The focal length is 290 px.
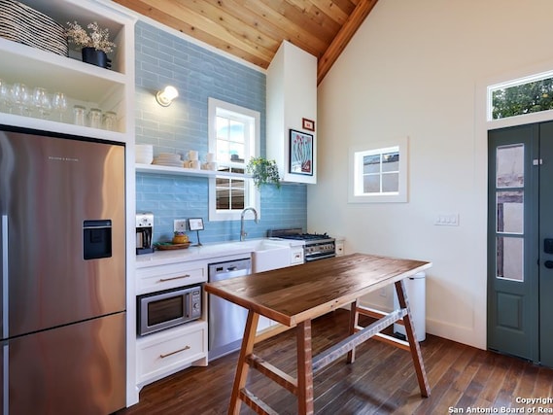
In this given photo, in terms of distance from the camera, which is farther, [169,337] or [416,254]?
[416,254]

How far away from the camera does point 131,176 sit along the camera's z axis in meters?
2.05

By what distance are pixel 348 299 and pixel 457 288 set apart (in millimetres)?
2251

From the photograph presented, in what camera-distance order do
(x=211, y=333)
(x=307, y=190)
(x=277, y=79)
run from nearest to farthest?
1. (x=211, y=333)
2. (x=277, y=79)
3. (x=307, y=190)

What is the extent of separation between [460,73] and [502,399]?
2927mm

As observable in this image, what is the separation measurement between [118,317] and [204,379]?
2.99ft

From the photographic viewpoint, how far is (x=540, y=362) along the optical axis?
2.62m

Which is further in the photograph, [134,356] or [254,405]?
[134,356]

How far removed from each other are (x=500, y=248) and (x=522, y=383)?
1137mm

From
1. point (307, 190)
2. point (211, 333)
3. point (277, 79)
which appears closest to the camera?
point (211, 333)

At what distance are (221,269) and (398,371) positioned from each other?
1.75 m

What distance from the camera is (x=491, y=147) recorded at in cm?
287

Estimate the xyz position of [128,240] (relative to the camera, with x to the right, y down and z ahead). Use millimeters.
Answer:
(-1040, 232, 2026)

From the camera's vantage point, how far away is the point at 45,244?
1.66 meters

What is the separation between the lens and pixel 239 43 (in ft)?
11.3

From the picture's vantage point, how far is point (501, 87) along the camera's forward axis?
9.45 ft

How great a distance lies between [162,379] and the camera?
236cm

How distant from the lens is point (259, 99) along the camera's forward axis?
3.85 m

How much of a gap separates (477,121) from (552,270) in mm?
1493

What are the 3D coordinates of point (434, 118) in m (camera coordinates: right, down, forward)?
(1.73, -0.98, 3.24)

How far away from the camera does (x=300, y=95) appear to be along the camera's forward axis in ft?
12.7

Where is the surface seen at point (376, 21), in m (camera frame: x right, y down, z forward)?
(1.26, -2.34, 3.72)

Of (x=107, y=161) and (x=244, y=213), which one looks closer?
(x=107, y=161)
